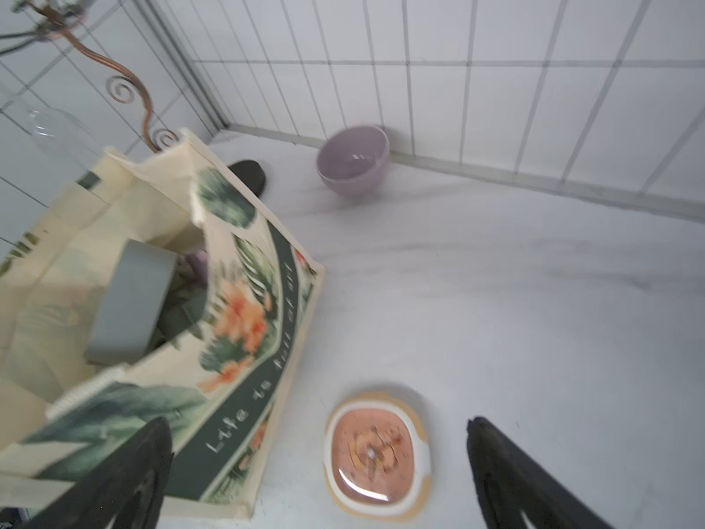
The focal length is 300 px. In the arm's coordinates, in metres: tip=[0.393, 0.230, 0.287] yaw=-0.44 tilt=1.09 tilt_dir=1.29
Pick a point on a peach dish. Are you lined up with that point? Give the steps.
Peach dish: at (375, 451)
Spot straight below the gripper: (393, 465)
Error right in the picture ≈ -0.016 m
Error up in the picture ≈ 0.011 m
Picture right, in the arm's axes = (cos(yaw), sin(yaw)) = (cos(-0.44), sin(-0.44)) = (0.905, -0.426)
Picture up, in the arm's axes = (-sin(yaw), cos(yaw)) = (0.426, 0.905)
Move = error right × picture right + error up × picture up = -0.016 × (0.905, -0.426) + 0.011 × (0.426, 0.905) = (-0.010, 0.017) m
Goal = tip + move = (0.393, 0.230) + (-0.010, 0.017) = (0.383, 0.247) m
Distance to move = √((-0.010)² + 0.017²) = 0.01972 m
Lined up (within 0.02 m)? 0.01972 < 0.02, so yes
